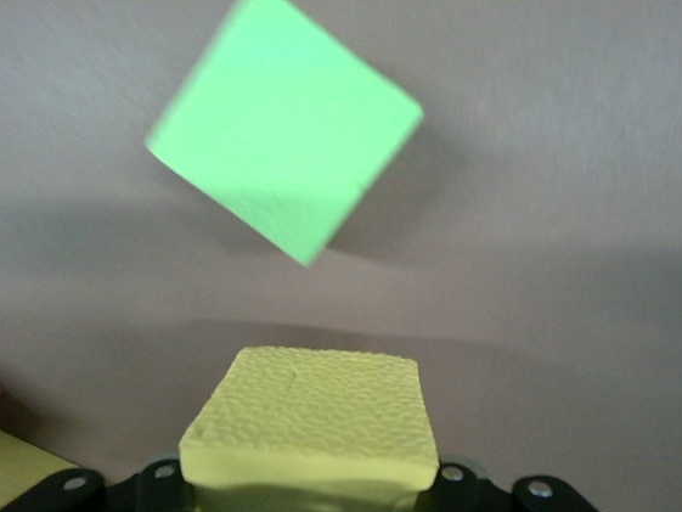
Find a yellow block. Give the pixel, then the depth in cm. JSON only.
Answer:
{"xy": [305, 426], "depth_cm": 11.5}

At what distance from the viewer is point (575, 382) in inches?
8.09

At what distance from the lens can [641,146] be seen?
18.6 centimetres

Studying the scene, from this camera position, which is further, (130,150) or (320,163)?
(130,150)

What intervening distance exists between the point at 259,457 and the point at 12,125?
0.612 feet

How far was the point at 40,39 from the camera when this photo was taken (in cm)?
19.7

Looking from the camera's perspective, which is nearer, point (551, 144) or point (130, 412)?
point (551, 144)

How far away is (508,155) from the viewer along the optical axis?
191 millimetres

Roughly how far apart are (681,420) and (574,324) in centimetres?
6.8

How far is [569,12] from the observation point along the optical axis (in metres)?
0.180

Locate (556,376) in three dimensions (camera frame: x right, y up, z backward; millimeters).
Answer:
(96, -54, -206)

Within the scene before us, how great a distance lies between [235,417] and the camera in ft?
0.383

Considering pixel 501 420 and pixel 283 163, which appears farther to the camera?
pixel 501 420

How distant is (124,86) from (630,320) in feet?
0.774

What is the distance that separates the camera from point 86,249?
0.211 m

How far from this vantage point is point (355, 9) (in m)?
0.185

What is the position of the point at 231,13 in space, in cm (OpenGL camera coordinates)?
(-4.3, 9.6, -18.9)
